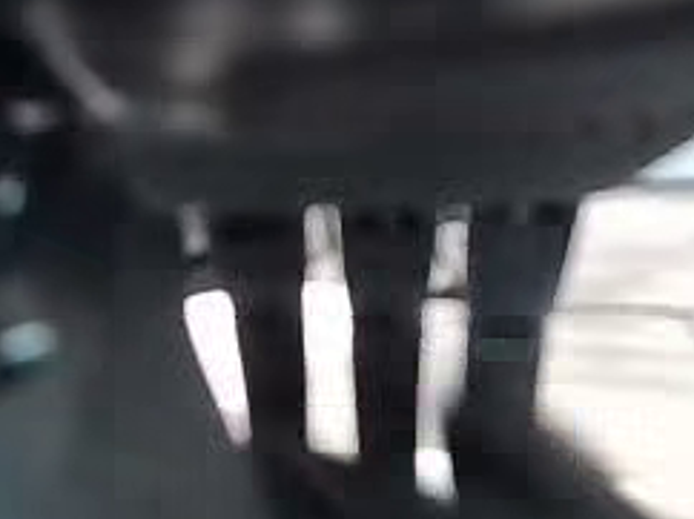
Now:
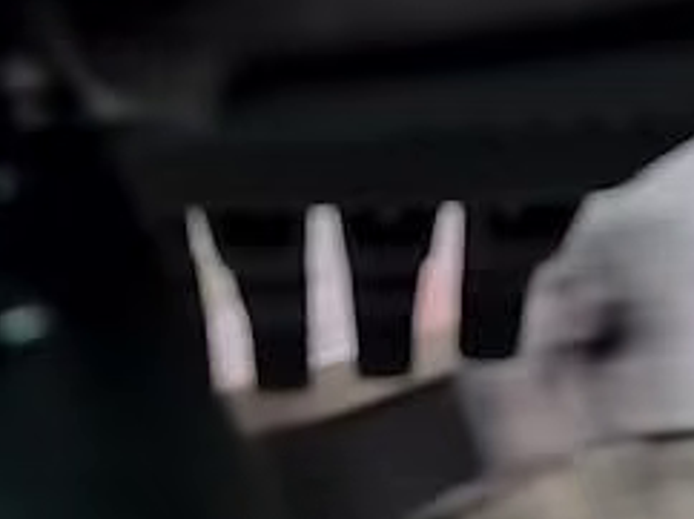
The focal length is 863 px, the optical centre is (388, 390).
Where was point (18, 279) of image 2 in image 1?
on the gripper
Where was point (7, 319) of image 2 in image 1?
on the gripper
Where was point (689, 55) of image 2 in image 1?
on the gripper
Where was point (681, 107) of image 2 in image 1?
on the gripper
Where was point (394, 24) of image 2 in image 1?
on the gripper
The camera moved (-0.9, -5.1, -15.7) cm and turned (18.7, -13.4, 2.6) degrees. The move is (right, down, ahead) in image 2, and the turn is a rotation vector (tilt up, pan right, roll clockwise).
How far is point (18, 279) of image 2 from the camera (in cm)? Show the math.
In image 1: it moves with the camera, so can't triangulate
Estimated depth ~ 7.5 cm
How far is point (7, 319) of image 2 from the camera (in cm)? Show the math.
In image 1: it moves with the camera, so can't triangulate
Estimated depth ~ 7.5 cm
